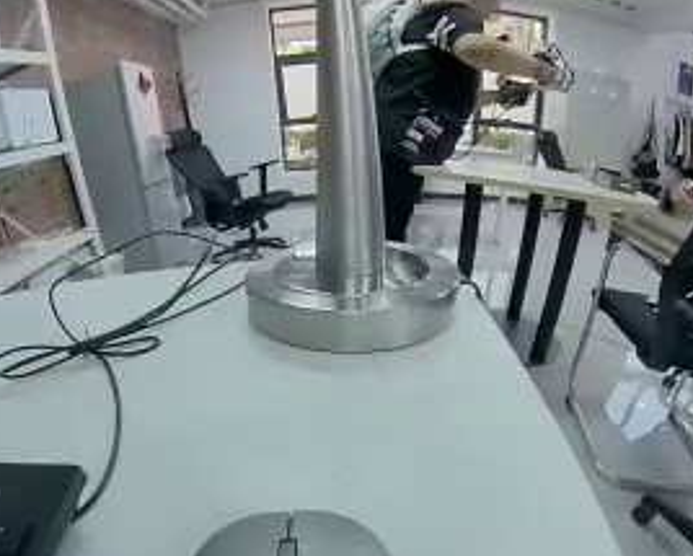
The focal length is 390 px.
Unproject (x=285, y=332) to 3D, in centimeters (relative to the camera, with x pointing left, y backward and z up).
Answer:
(3.8, -24.4, -3.3)

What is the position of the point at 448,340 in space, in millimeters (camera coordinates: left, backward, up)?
(-66, -252, -37)

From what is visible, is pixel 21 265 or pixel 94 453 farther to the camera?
pixel 21 265

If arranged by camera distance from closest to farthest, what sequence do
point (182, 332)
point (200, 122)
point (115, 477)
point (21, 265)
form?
1. point (115, 477)
2. point (182, 332)
3. point (21, 265)
4. point (200, 122)

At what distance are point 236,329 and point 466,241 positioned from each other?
1.65 meters

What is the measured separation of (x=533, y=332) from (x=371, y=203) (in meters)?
1.98

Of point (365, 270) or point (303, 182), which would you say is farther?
point (303, 182)

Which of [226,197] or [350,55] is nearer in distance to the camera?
[350,55]

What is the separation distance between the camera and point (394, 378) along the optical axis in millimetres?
212

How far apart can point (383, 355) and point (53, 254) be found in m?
1.78

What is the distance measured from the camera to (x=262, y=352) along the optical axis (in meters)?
0.24

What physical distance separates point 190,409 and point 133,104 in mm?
2883

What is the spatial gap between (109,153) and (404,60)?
1974 millimetres

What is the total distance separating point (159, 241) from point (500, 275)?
2.38m

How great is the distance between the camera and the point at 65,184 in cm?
250.2

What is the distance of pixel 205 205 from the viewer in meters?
2.90

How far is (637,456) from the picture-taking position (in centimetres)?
117.4

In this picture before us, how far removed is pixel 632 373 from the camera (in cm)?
166.7

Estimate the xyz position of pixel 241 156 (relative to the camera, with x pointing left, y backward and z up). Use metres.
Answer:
(1.336, -5.330, 1.663)

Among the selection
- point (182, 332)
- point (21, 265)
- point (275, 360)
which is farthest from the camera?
point (21, 265)

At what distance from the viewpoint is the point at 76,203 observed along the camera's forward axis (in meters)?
2.59

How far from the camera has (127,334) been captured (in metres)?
0.26

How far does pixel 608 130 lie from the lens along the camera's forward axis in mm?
5064
